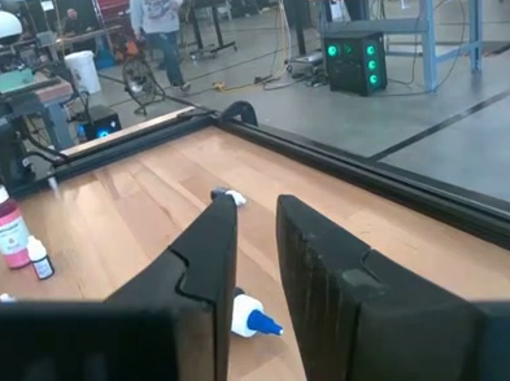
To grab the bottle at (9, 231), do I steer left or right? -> Left.
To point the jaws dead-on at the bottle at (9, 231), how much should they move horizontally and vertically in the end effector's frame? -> 0.247 meters left, 0.196 meters down.
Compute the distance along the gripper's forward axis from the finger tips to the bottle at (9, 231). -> 0.313 meters.
